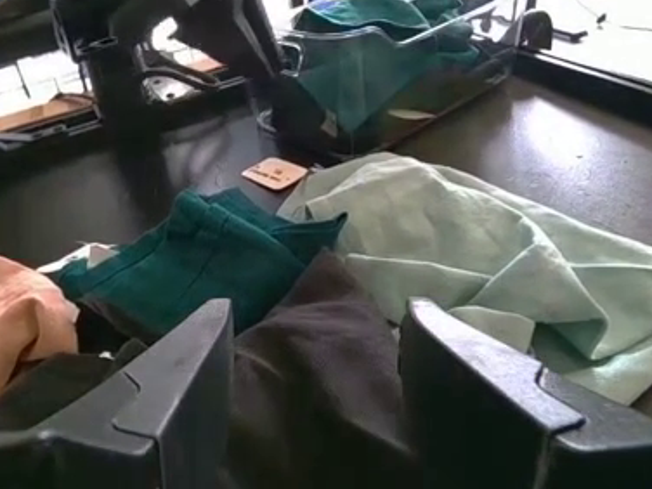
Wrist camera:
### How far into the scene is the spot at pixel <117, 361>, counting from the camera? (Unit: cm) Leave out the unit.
20.5

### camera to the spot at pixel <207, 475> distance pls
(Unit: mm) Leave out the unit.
82

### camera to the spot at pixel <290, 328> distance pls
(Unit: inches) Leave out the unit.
8.6

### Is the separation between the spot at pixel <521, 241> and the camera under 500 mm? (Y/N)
Y.

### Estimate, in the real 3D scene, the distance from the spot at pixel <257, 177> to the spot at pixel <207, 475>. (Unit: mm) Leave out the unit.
379

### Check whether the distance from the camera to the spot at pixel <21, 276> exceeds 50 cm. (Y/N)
N.

